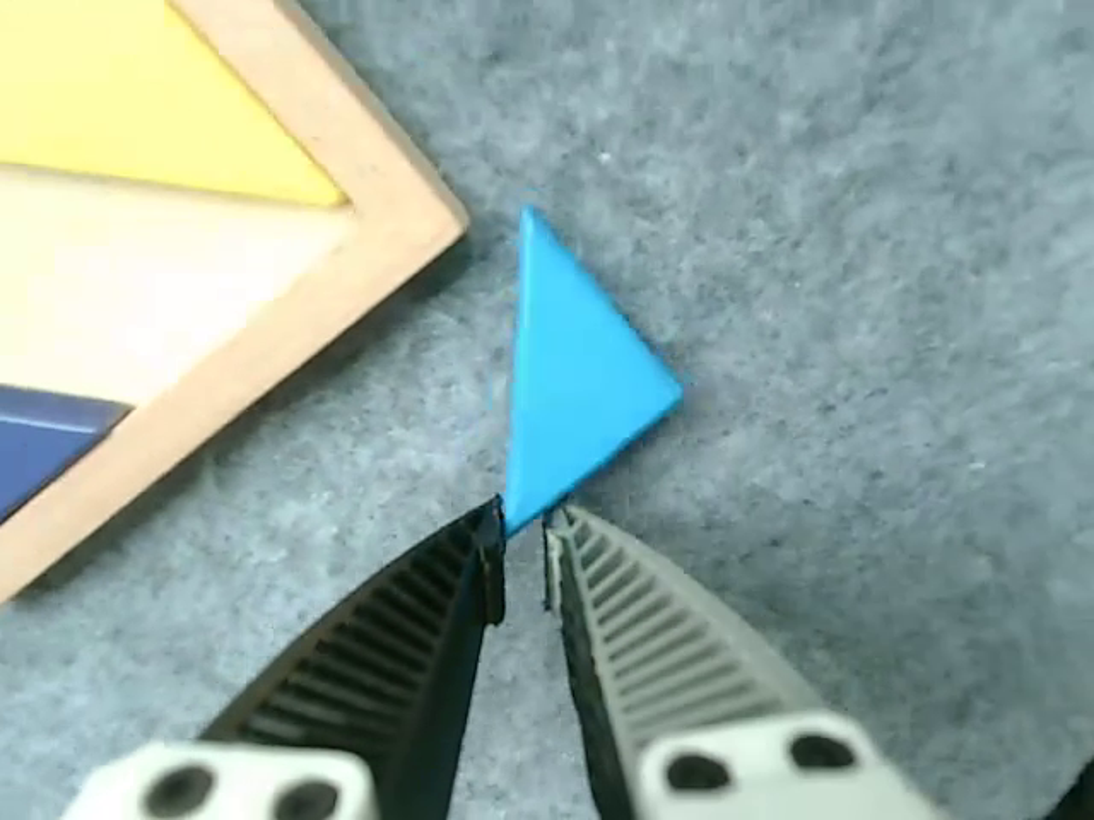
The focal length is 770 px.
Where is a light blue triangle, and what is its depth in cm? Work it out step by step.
Location: (578, 376)
Opposite edges: (512, 371), (678, 381)
Span in the image = √((678 − 512)² + (381 − 371)²) = 166 px
Real span ≈ 2.4 cm
Distance from the camera = focal length × real span / span in the image = 770 × 2.4 / 166 = 11.1 cm
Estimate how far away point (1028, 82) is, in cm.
9.7
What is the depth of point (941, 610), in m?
0.14
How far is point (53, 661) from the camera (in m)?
0.15
